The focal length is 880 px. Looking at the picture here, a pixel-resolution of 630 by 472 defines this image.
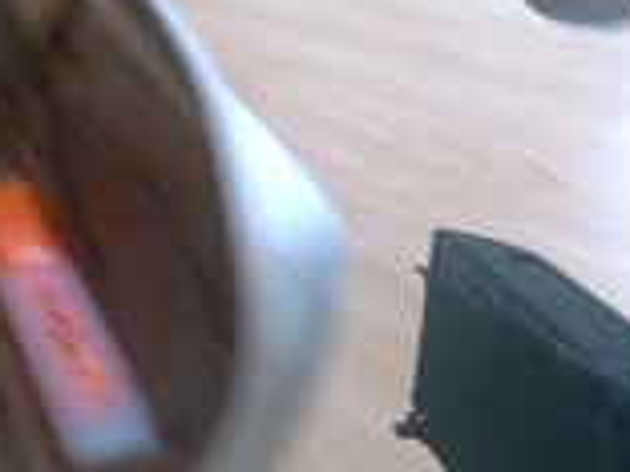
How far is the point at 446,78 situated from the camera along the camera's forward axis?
366 millimetres

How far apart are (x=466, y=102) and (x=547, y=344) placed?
0.279 m

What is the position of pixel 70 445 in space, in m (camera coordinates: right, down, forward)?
(-0.057, 0.049, 0.199)

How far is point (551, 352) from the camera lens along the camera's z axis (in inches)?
3.29

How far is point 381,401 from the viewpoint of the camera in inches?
9.72

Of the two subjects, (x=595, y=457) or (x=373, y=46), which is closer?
(x=595, y=457)

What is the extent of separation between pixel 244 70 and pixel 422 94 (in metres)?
0.070

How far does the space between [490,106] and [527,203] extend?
56mm

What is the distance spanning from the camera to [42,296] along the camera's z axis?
0.230 metres

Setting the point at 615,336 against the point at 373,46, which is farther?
the point at 373,46

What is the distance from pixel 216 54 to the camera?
0.370 meters

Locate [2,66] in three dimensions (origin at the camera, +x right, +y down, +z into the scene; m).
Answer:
(-0.108, -0.059, 0.289)

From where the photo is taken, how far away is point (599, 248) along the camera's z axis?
299mm

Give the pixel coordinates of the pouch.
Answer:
(74, 167)

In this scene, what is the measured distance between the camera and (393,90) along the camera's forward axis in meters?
0.357

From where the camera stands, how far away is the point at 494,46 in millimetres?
384

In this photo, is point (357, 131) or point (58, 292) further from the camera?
point (357, 131)

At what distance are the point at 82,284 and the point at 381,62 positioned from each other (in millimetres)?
183
